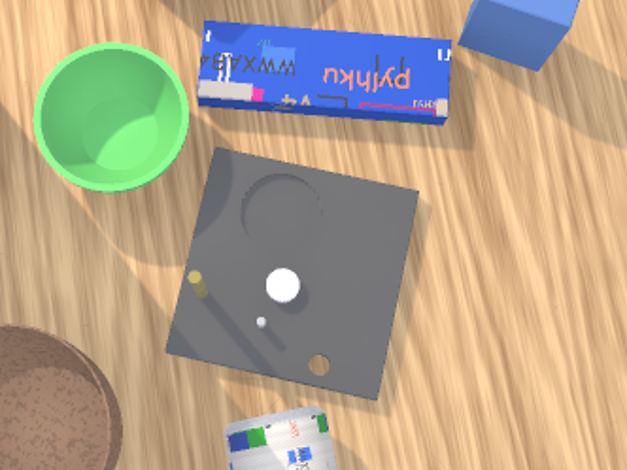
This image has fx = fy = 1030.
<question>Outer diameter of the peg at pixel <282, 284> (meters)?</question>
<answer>0.018</answer>
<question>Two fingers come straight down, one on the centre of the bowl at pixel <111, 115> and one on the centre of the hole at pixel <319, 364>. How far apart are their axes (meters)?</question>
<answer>0.171</answer>
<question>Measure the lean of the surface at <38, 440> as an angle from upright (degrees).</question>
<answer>90</answer>
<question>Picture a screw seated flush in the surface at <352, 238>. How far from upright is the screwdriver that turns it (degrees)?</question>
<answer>0</answer>
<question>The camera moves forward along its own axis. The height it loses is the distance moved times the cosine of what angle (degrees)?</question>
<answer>11</answer>
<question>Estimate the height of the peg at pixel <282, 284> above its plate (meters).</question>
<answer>0.006</answer>
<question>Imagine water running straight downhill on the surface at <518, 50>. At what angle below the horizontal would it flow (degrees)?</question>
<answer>90</answer>
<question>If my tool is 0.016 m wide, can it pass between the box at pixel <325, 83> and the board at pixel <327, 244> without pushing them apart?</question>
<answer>Yes</answer>
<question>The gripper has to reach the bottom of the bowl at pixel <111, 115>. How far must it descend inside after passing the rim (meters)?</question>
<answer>0.033</answer>
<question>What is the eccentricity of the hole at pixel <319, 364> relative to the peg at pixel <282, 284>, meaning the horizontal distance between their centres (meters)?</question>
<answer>0.046</answer>
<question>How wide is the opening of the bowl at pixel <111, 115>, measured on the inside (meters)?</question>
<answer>0.075</answer>
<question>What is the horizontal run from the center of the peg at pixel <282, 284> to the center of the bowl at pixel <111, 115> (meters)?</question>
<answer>0.127</answer>
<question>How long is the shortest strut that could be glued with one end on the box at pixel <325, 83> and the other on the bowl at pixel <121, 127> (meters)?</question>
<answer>0.010</answer>
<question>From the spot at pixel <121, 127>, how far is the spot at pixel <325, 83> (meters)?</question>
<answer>0.117</answer>
